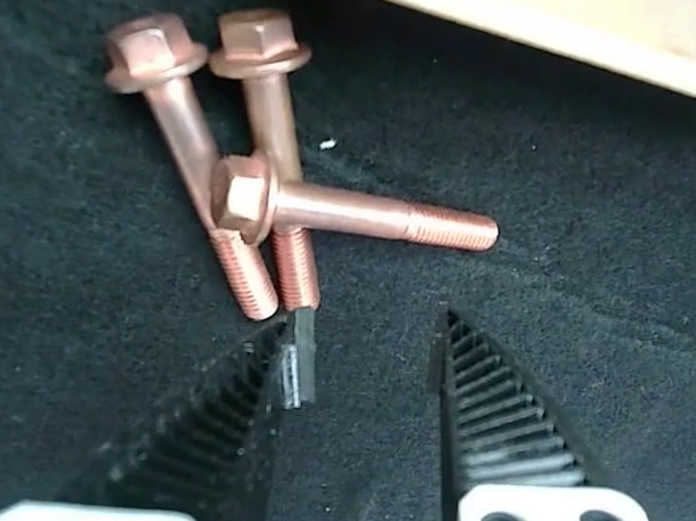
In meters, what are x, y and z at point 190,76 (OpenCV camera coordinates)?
(-0.033, -0.039, 0.127)

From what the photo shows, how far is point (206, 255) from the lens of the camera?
0.141 m

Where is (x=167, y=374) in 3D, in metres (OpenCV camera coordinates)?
(-0.045, 0.028, 0.153)

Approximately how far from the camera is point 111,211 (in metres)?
0.134

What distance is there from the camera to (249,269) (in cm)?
13.9

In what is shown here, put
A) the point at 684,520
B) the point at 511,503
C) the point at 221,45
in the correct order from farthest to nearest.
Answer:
the point at 684,520, the point at 221,45, the point at 511,503

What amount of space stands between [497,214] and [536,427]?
63mm

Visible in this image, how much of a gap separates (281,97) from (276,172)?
1.5 centimetres

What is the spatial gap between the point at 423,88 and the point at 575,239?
0.178 ft

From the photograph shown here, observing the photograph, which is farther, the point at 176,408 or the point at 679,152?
the point at 679,152

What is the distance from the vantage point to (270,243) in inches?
5.64

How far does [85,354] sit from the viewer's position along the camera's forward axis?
0.148m

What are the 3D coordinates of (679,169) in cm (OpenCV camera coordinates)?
(7.9, -2.2, 14.2)

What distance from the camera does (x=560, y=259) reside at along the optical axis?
0.150m

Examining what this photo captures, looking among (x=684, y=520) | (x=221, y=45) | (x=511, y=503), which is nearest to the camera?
(x=511, y=503)

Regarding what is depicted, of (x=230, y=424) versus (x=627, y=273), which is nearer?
(x=230, y=424)

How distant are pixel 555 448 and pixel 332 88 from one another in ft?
0.270

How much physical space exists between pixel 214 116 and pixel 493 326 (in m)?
0.087

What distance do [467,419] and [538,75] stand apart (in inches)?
3.04

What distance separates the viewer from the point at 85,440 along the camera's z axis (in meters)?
0.158

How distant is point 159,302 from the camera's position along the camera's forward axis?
5.68 inches

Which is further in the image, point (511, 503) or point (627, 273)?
point (627, 273)

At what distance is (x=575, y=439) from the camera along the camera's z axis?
9.1 cm
